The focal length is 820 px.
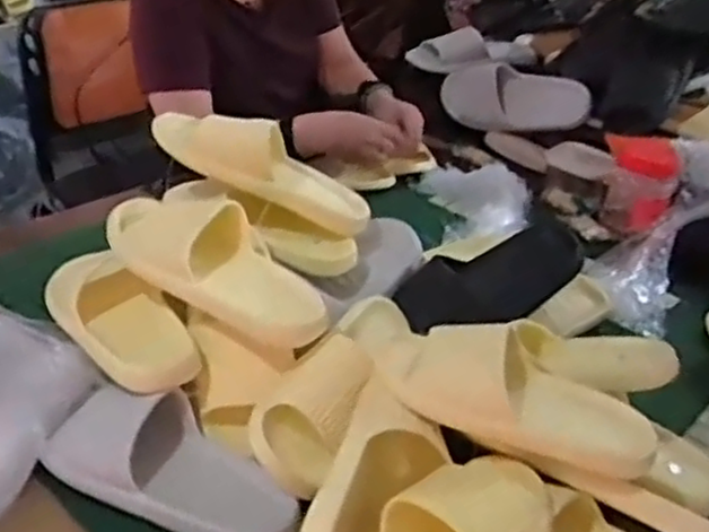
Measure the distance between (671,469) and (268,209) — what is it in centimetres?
49.7

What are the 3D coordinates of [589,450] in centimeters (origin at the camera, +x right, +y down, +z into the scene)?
(19.2, 14.9, 69.0)

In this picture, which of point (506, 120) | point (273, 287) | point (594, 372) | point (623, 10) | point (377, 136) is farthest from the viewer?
point (623, 10)

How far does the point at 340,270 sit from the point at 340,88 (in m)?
0.89

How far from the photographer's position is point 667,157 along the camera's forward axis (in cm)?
137.7

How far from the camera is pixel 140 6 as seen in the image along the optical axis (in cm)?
147.0

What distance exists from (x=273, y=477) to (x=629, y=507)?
304mm

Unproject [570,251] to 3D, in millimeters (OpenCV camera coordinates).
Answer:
(258, -19, 991)

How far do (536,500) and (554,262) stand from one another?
0.36 m

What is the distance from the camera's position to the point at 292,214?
0.94m

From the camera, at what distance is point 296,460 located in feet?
2.40

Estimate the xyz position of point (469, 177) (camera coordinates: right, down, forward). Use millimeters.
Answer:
(205, -159, 1472)

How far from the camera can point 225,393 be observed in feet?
2.58

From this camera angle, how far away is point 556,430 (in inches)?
27.48

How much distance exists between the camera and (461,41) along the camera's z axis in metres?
1.68

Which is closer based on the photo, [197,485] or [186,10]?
[197,485]

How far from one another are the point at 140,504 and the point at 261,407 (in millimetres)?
131

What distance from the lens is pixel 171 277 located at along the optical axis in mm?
790

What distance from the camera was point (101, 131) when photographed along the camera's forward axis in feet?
5.64

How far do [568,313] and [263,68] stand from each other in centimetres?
77.6

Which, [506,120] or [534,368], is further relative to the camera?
[506,120]

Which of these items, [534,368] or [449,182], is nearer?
[534,368]

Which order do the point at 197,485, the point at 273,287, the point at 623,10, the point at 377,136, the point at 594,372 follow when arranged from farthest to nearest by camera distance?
the point at 623,10, the point at 377,136, the point at 594,372, the point at 273,287, the point at 197,485
